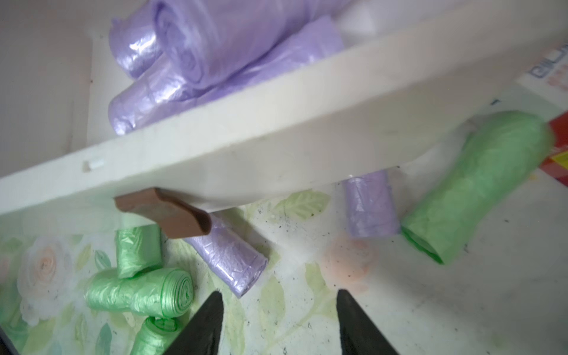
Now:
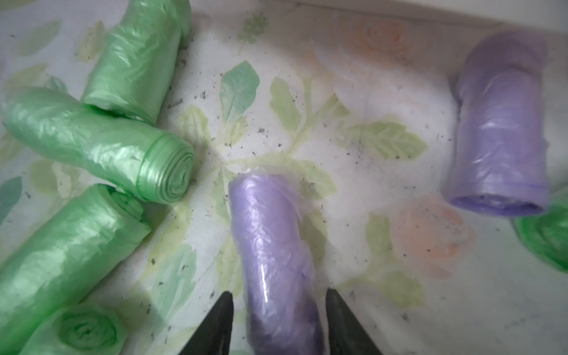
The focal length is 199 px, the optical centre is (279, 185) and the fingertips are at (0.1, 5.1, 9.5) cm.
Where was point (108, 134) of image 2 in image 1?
[138, 292]
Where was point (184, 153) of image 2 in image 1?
[181, 280]
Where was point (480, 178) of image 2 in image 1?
[354, 225]
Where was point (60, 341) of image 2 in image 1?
out of view
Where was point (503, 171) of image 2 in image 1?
[363, 218]
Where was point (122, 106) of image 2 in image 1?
[138, 270]
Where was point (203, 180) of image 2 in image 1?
[200, 284]
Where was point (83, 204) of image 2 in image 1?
[142, 338]
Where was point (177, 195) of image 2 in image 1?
[188, 305]
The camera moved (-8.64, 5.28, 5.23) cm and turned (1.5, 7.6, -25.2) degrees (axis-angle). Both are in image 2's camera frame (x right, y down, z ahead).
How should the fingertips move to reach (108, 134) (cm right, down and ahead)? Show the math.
In image 1: (138, 292)
Lens distortion: small, but non-square pixels can throw off triangulation
Depth ~ 10.7 cm
Right of the camera = (x - centre x) * depth / focal length = (108 - 279) * 10.7 / 199 = -9.2 cm
Down from the camera = (y - centre y) * depth / focal length = (134 - 185) * 10.7 / 199 = -2.7 cm
From the fingertips = (right, down, depth) - fingertips = (-9.2, -2.7, 10.7) - (0.1, 5.1, 9.5) = (-9.3, -7.8, 1.2) cm
Between the fingers? no
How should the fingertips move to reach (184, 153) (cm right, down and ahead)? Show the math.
In image 1: (181, 280)
Lens distortion: small, but non-square pixels can throw off triangulation
Depth ~ 11.1 cm
Right of the camera ~ -5.3 cm
Down from the camera ~ -1.6 cm
From the fingertips = (right, down, depth) - fingertips = (-5.3, -1.6, 11.1) - (0.1, 5.1, 9.5) = (-5.4, -6.7, 1.6) cm
Between the fingers? no
